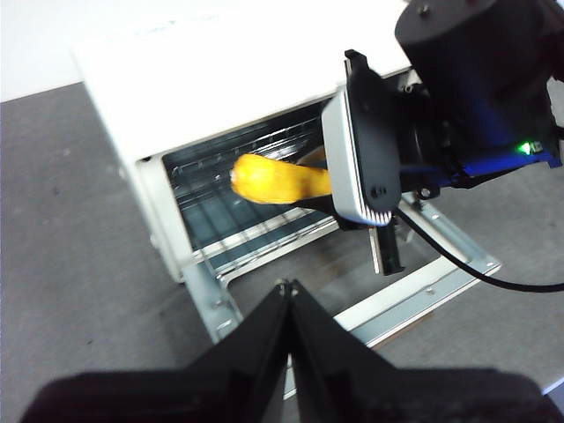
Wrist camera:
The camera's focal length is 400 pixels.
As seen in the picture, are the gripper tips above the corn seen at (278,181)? No.
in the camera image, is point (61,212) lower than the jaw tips No.
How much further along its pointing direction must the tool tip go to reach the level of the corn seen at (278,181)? For the fingertips to be even with the corn seen at (278,181), the arm must advance 6.3 inches.
